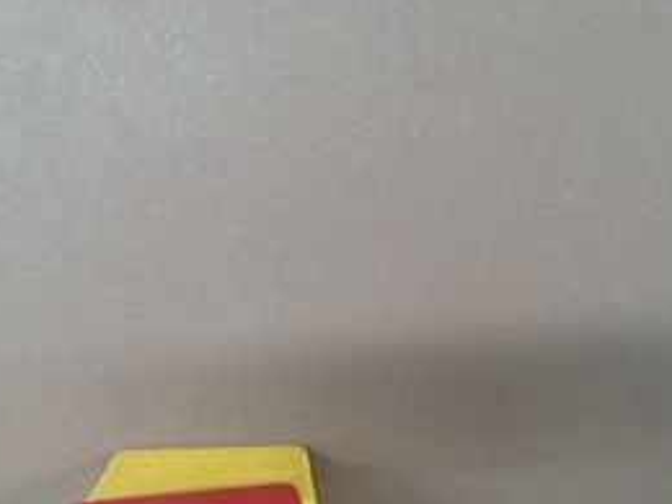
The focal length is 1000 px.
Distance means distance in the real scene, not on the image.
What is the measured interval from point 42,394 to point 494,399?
11.6 centimetres

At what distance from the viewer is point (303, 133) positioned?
0.25 metres

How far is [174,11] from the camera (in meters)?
0.25

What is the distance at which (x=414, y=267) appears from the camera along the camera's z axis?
0.25 meters

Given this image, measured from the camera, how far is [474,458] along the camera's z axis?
258mm

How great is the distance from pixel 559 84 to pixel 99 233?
11.9 centimetres

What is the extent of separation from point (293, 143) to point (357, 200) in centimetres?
2.1

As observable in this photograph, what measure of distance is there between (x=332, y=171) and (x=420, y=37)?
38 mm

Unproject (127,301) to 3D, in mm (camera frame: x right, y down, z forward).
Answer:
(-53, 13, 250)

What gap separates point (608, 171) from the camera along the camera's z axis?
0.839ft

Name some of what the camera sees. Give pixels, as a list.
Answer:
- yellow cube [210,474]

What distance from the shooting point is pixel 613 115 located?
0.837 ft

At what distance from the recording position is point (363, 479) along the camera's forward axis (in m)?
0.26

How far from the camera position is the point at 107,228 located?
249mm

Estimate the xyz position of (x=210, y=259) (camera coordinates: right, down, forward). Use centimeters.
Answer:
(-3.2, 0.2, 25.1)
